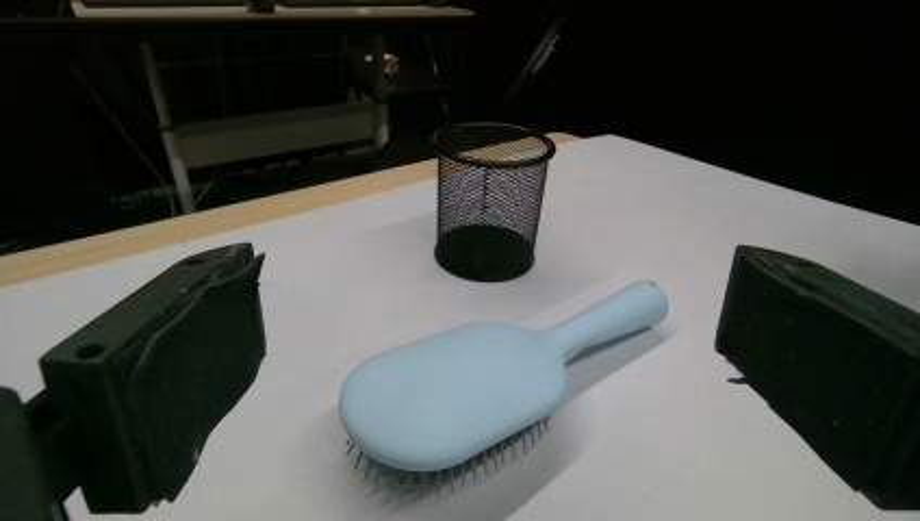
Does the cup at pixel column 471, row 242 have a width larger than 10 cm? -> no
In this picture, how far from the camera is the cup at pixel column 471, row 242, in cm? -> 34.9 cm
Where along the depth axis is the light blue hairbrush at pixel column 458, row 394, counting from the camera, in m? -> 0.220 m
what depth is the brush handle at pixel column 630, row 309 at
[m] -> 0.299 m
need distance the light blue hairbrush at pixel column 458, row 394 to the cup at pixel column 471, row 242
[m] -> 0.150 m
